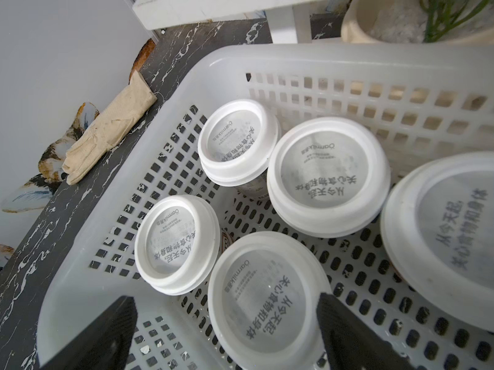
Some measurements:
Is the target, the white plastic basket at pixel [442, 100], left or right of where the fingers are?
Right.
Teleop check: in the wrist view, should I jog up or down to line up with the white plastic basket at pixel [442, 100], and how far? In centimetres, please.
Up by 7.7 cm.
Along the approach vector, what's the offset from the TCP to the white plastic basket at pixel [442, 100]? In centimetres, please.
5.4 cm.
